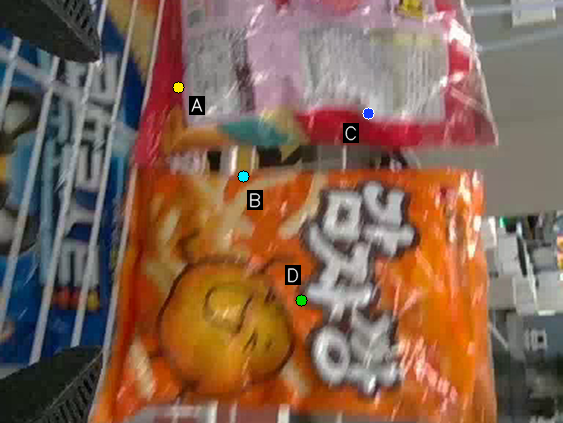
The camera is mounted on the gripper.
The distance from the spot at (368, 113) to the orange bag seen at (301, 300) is 13 cm.
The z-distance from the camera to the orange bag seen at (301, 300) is 32 cm.
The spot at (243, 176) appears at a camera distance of 35 cm.
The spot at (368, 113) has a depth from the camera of 37 cm.
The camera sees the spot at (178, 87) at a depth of 37 cm.
